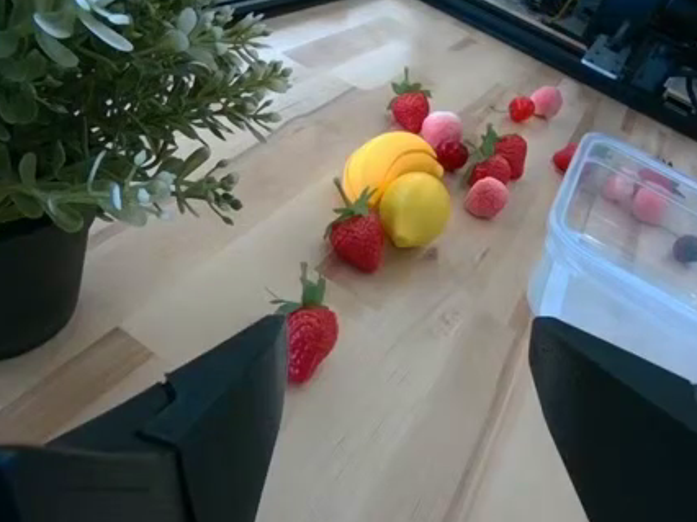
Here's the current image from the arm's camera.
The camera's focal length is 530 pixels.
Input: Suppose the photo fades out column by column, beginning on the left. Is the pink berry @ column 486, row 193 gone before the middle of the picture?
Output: no
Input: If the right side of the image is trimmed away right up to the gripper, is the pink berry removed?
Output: yes
